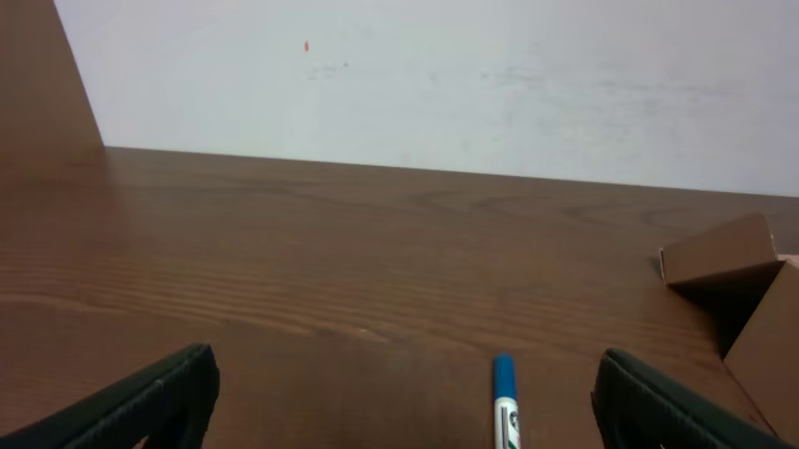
[request] Break down the path from the hand to the blue marker at pixel (x=506, y=409) into its three gripper-frame parts.
[reply] 6.7 cm right, 14.8 cm down and 10.9 cm forward to reach the blue marker at pixel (x=506, y=409).
